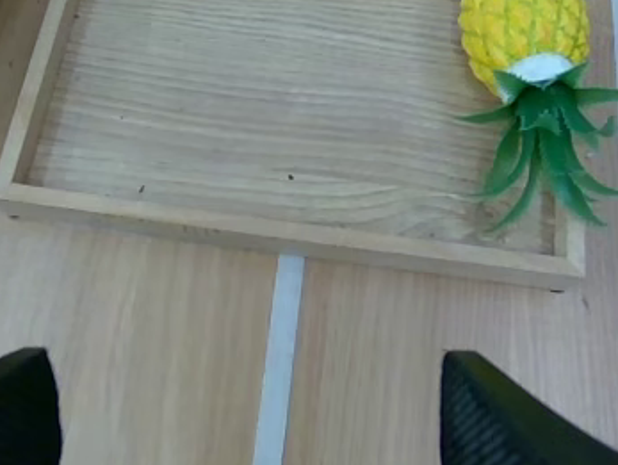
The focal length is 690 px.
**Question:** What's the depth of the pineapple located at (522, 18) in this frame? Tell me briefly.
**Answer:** Somewhere near 11.4 in.

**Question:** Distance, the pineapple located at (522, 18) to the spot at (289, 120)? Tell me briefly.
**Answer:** Roughly 4.6 in in a straight line.

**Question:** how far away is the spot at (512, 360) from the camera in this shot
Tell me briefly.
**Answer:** About 12.3 in from the camera.

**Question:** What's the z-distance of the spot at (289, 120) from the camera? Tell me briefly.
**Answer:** The spot at (289, 120) sits about 13.1 in away.

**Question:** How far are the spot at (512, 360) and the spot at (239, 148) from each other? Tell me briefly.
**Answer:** Estimated: 6.3 in.

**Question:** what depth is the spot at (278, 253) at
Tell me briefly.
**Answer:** 12.6 in from the camera.

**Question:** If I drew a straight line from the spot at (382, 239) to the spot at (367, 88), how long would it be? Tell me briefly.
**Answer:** Just about 3.3 in.

